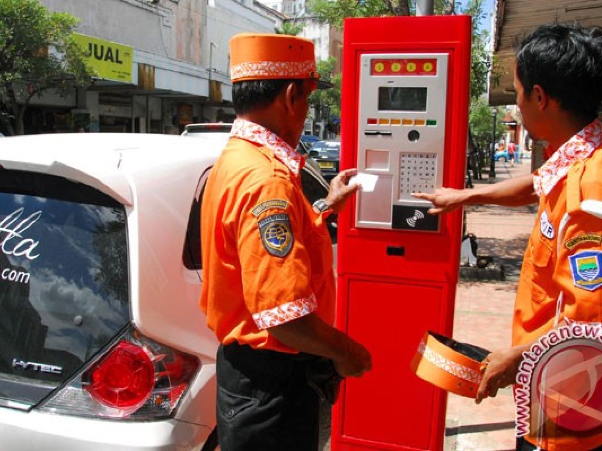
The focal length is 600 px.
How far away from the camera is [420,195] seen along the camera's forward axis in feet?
8.33

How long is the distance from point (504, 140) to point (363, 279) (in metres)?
60.8

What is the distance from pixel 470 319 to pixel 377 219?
132 inches

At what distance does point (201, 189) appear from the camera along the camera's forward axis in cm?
266

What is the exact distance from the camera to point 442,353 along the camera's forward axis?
2046 millimetres

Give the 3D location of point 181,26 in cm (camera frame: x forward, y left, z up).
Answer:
(2961, 587, 981)

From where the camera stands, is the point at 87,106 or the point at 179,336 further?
the point at 87,106

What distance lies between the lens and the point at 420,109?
2.86m

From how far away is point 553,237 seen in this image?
68.9 inches

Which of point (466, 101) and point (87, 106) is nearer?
point (466, 101)

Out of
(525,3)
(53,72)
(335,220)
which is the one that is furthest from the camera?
(53,72)

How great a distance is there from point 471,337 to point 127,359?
397cm

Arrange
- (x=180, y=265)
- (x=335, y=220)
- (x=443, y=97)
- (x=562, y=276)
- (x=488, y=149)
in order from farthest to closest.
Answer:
1. (x=488, y=149)
2. (x=335, y=220)
3. (x=443, y=97)
4. (x=180, y=265)
5. (x=562, y=276)

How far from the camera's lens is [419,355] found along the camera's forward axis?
2.22 m

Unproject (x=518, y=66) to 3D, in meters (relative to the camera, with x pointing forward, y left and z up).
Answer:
(1.88, -0.68, 0.50)

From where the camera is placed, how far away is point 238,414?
6.17 ft

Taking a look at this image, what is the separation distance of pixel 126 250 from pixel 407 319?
151 cm

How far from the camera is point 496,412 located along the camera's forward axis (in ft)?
12.9

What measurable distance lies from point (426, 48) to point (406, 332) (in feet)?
4.59

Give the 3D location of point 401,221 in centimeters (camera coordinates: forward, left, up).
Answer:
(294, -49, 2)

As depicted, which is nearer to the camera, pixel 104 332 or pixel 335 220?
pixel 104 332

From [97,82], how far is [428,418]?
60.3 ft

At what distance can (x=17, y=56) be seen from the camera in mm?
14026
